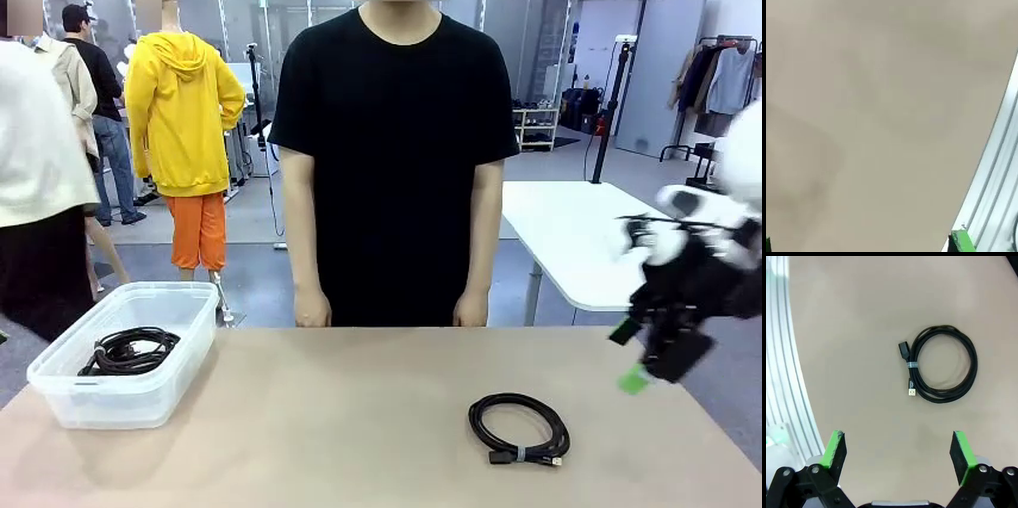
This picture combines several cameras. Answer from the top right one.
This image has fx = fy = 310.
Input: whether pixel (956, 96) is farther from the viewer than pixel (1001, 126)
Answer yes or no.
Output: No.
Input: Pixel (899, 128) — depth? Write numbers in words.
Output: Forty-two centimetres.
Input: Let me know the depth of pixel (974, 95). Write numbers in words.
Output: Forty-five centimetres.
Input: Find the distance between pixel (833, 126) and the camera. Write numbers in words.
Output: Forty-one centimetres.
